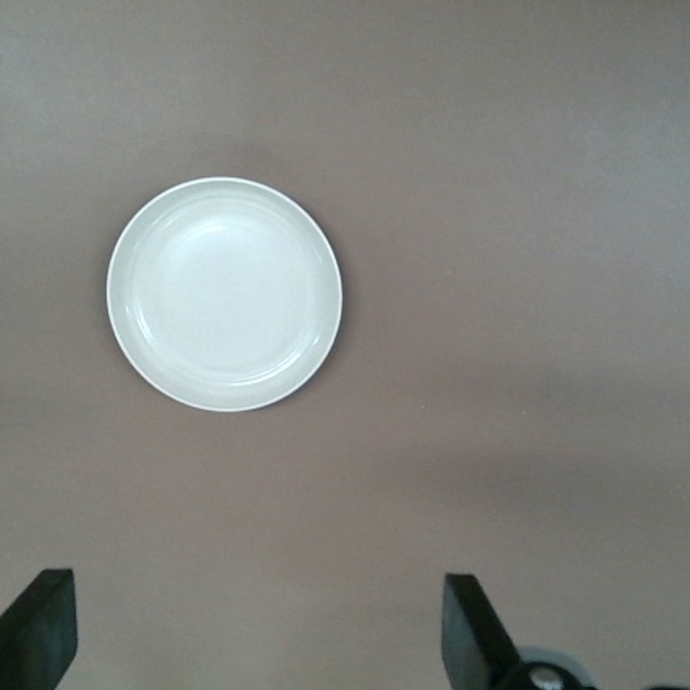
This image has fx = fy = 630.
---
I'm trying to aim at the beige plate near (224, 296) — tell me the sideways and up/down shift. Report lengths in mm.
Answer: 58 to the left, 70 up
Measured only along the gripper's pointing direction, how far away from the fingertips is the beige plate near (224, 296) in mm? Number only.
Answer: 396
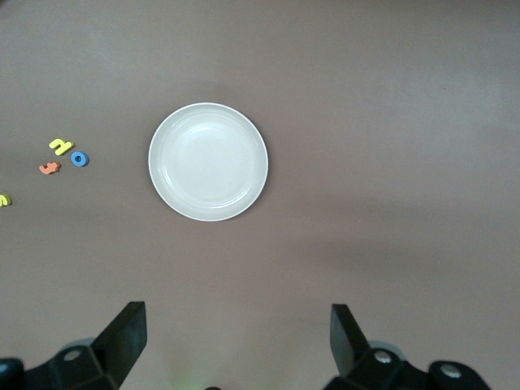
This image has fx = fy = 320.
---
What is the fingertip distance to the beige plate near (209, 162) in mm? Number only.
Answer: 406
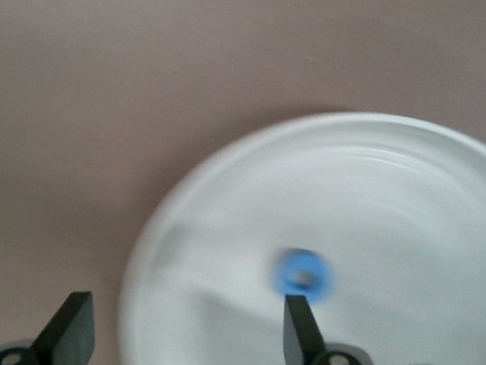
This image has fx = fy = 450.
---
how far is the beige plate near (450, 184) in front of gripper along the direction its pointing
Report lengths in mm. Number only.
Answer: 38
